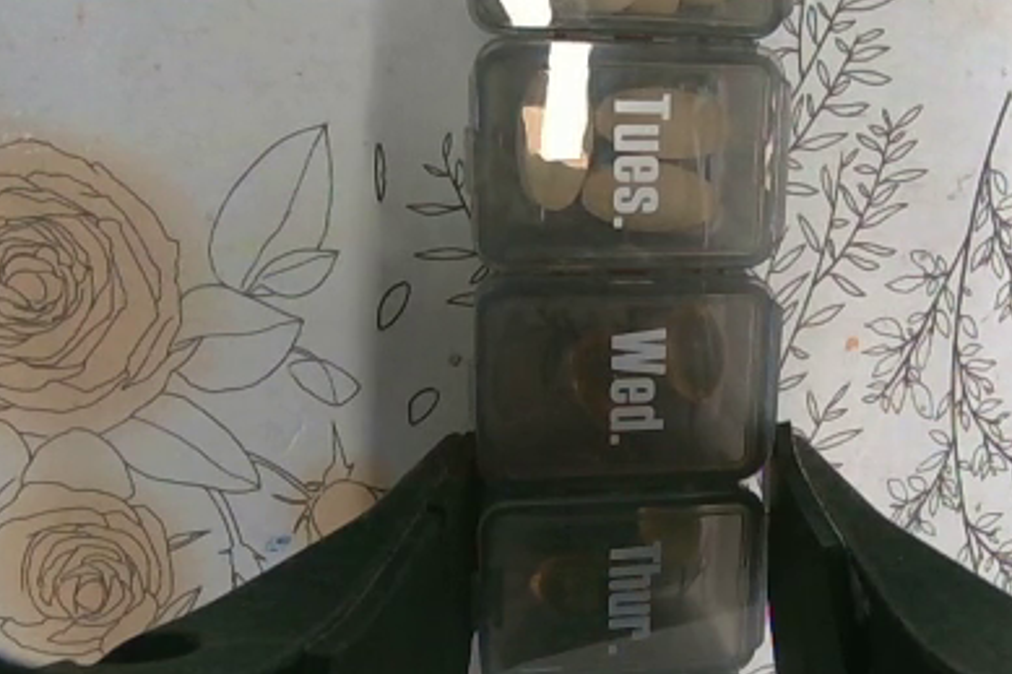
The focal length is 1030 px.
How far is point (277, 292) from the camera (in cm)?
14.2
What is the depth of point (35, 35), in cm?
12.9
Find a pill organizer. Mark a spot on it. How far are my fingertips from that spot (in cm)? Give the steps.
Where the fingertips would meet: pixel (626, 458), depth ≈ 14.9 cm
Pill organizer: pixel (620, 152), depth ≈ 12.4 cm
Forward = object depth - fingertip depth = 12.4 - 14.9 = -2.5 cm
Right of the fingertips ≈ 0.0 cm
Down from the fingertips ≈ -4.0 cm
Total distance = √(forward² + right² + down²) = √((-2.5)² + 0.0² + (-4.0)²) = 4.7 cm
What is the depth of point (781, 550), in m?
0.128
